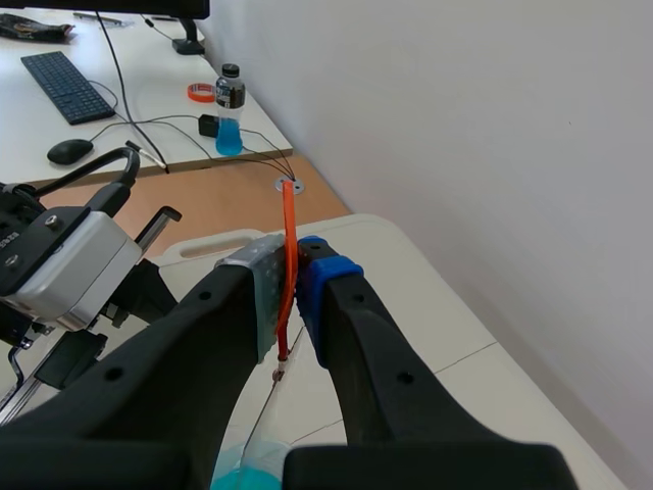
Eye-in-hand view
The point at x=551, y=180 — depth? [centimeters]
54.5 centimeters
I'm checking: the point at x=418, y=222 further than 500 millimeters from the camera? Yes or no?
Yes
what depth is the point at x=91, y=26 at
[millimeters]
1400 millimeters
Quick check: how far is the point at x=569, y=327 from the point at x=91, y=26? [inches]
67.4 inches
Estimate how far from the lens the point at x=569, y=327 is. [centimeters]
57.1 centimeters
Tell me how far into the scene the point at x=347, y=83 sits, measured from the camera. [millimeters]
872 millimeters
